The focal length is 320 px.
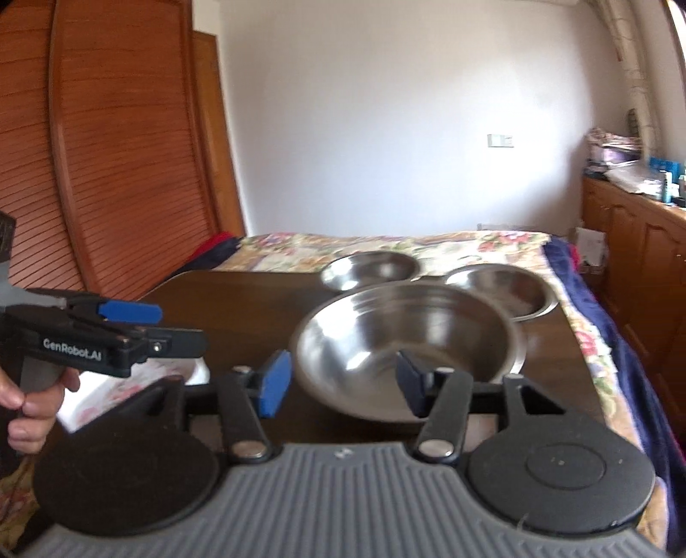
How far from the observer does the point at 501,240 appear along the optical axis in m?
1.189

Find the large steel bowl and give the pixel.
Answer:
[407,344]

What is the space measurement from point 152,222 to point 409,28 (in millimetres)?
1846

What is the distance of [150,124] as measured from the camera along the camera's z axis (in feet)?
3.122

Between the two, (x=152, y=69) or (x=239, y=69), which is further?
(x=239, y=69)

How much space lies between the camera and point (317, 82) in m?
1.834

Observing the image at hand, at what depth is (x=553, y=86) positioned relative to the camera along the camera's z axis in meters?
1.375

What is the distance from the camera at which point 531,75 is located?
1400 mm

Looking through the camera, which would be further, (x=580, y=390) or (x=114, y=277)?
(x=114, y=277)

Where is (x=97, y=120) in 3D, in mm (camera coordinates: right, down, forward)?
(-839, -555, 721)

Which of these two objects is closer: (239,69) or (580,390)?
(580,390)

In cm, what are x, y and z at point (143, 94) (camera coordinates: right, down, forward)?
(-78.0, -73.2, 88.1)

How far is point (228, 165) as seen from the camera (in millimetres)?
2145

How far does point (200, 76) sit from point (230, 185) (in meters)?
1.105

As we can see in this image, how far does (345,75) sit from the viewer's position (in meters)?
1.767

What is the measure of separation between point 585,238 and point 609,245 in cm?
19.4

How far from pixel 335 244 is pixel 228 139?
142.8 centimetres

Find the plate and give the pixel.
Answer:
(129,386)

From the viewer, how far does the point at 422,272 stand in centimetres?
36.3
